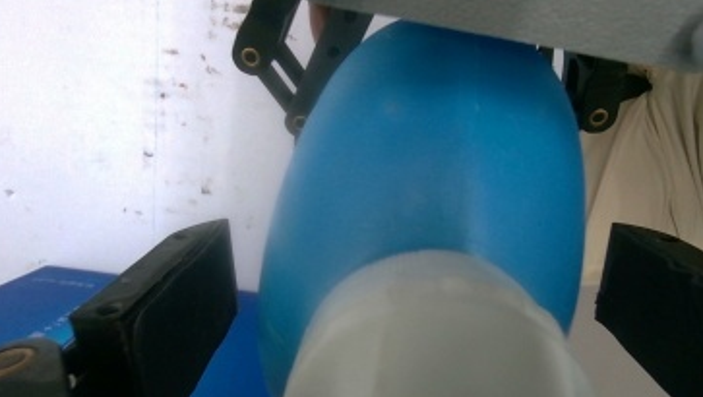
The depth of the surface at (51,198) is 34.1 cm.
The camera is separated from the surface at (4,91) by 32.5 cm.
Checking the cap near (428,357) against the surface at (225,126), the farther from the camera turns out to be the surface at (225,126).
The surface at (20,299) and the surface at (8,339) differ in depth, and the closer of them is the surface at (8,339).
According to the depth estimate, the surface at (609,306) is 8.7 cm from the camera.
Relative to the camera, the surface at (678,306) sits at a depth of 6.8 cm.
